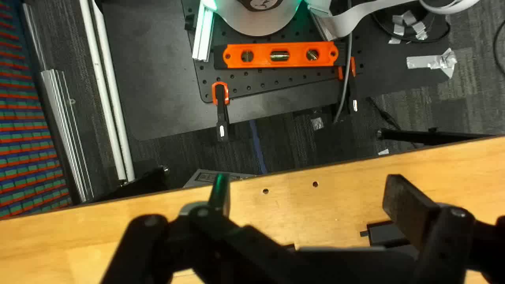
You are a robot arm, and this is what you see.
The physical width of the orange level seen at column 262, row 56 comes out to 43 millimetres.
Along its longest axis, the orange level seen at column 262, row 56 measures 204 millimetres.
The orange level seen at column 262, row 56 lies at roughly 508 millimetres from the camera.
